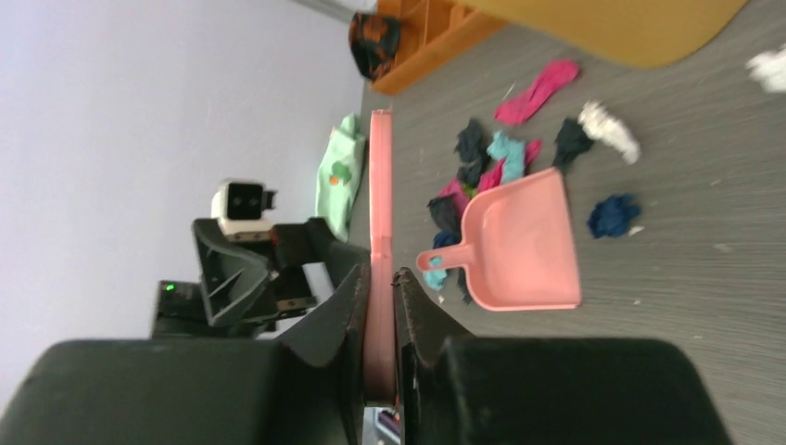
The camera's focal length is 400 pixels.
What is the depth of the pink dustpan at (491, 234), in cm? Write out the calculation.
Physical size: about 13.8 cm
Edges: (485, 192), (504, 310)
Size in the image = sqrt((504 - 485)^2 + (310 - 192)^2) = 120 px
Depth = focal length * physical size / size in the image = 400 * 13.8 / 120 = 46.0 cm
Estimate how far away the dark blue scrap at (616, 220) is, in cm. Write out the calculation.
Physical size: about 3.3 cm
Edges: (605, 200), (623, 233)
Size in the image = sqrt((623 - 605)^2 + (233 - 200)^2) = 38 px
Depth = focal length * physical size / size in the image = 400 * 3.3 / 38 = 34.7 cm
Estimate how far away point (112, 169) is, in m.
0.703
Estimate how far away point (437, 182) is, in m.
0.606
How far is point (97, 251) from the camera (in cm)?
69.1
